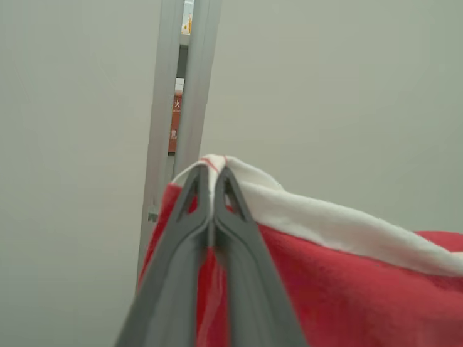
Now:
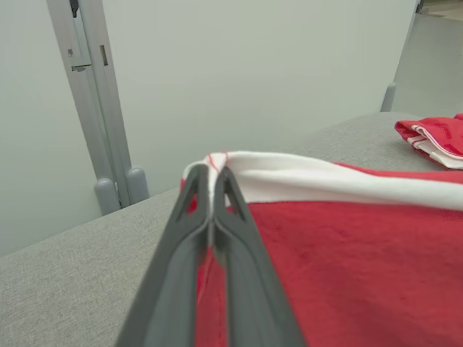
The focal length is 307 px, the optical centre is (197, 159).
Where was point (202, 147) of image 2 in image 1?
hidden
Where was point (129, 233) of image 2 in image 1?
out of view
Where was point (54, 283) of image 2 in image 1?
out of view
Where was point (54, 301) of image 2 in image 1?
out of view
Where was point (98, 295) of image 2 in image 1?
out of view
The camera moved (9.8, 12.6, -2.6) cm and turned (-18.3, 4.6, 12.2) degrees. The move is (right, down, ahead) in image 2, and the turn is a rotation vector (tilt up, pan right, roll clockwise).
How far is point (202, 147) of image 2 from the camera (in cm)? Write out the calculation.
In image 1: hidden, so can't triangulate
Depth by eye ≈ 73.9 cm
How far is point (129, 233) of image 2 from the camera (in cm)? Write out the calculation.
In image 1: out of view, so can't triangulate
Depth by eye ≈ 33.7 cm
